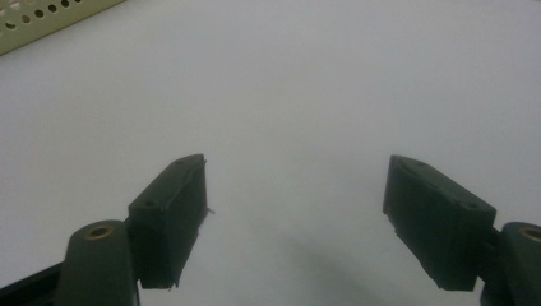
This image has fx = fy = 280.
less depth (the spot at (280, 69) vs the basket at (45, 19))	The spot at (280, 69).
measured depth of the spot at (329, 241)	14.2 cm.
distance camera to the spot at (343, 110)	20.4 cm.
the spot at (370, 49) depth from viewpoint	25.3 cm.
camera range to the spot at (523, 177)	15.8 cm.
